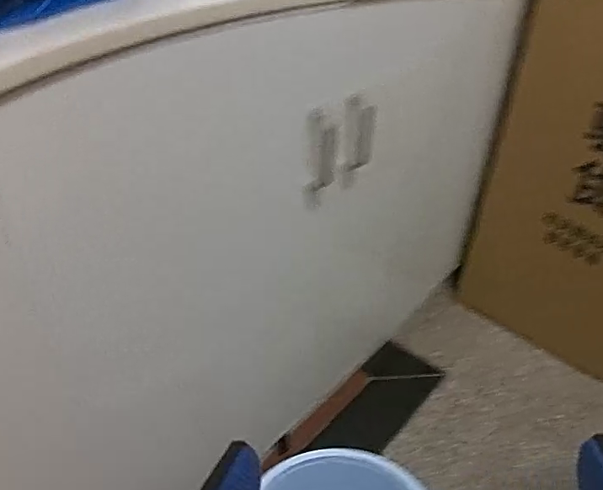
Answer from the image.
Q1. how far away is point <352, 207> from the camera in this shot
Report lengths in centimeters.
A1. 71 cm

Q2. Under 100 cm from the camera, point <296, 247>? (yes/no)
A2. Yes

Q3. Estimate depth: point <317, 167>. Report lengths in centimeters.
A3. 61 cm

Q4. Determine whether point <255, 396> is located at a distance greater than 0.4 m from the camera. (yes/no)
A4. Yes

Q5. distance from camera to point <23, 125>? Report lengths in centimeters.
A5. 32 cm

